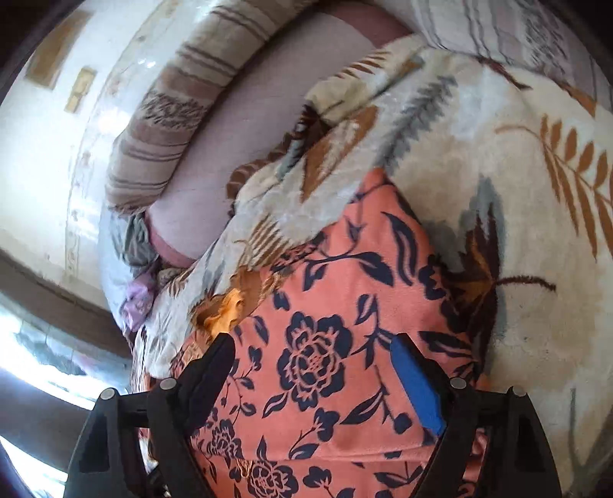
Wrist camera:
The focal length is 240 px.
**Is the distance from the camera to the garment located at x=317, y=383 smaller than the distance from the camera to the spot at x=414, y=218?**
no

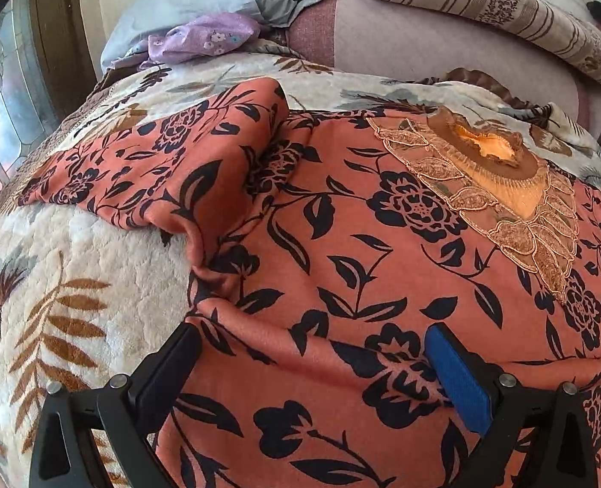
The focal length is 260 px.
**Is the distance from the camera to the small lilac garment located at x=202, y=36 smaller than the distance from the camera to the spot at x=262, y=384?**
no

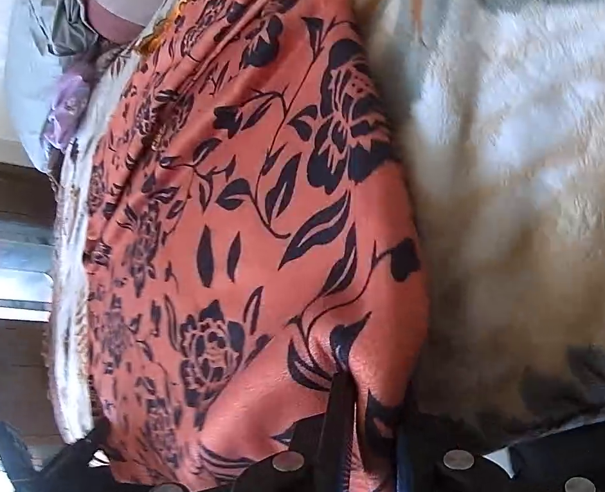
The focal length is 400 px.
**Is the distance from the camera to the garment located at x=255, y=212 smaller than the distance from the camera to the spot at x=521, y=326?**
no

